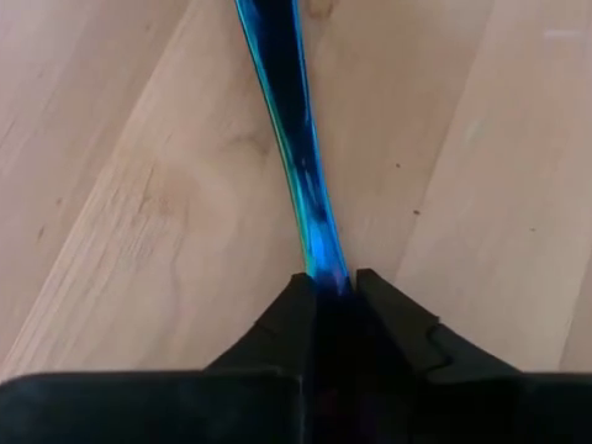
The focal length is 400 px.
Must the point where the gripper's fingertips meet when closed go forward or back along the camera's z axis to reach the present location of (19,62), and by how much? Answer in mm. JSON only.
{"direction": "forward", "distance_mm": 22}

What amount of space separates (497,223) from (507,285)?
0.017m

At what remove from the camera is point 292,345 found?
6.6cm

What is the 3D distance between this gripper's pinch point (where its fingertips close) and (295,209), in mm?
26

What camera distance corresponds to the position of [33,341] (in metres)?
0.112

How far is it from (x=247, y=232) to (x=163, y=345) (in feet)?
0.126

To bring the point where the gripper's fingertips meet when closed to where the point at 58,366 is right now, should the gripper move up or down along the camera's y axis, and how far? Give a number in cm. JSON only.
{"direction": "down", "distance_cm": 2.0}

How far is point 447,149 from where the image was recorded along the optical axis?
112 millimetres

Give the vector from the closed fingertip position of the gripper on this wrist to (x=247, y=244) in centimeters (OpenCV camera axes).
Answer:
(-2.5, -1.4, 0.2)

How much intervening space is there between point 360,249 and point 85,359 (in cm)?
8.2

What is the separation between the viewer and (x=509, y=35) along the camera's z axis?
11.7 cm

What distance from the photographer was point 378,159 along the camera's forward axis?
114mm

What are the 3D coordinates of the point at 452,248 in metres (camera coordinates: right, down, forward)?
(0.042, 0.007, 0.107)

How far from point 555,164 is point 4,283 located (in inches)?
6.31

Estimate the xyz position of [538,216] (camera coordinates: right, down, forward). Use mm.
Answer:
(65, -1, 106)

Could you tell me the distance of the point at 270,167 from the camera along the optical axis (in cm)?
11.6

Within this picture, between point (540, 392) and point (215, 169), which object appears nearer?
point (540, 392)

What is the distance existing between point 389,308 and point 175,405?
55 mm

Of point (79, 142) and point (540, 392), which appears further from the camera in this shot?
point (79, 142)

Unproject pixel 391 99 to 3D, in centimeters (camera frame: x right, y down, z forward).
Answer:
(2.8, -3.6, 11.7)

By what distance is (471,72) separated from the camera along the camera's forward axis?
116mm

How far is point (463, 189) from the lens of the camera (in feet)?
0.359

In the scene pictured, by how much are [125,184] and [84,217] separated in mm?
15

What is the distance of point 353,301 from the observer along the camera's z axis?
10.3 centimetres

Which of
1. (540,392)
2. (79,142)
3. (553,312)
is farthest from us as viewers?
(79,142)

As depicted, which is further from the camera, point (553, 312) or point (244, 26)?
point (244, 26)

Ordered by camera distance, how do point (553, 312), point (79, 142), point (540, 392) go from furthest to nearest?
1. point (79, 142)
2. point (553, 312)
3. point (540, 392)
